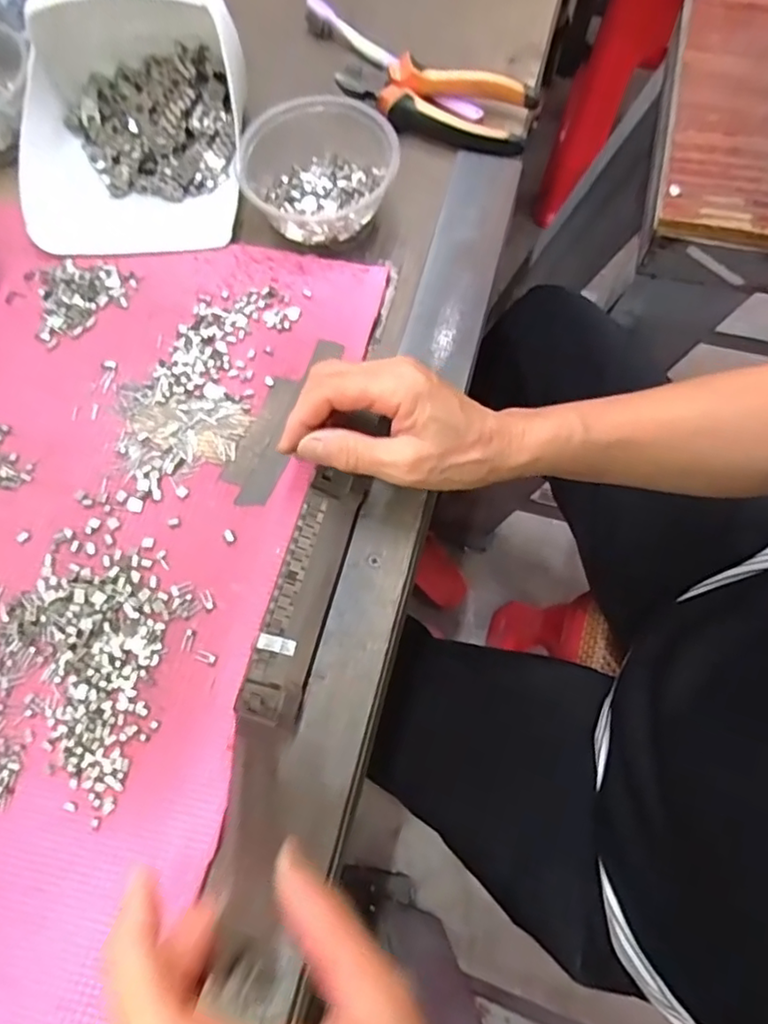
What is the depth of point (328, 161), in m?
0.406
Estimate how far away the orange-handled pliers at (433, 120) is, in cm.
46.8
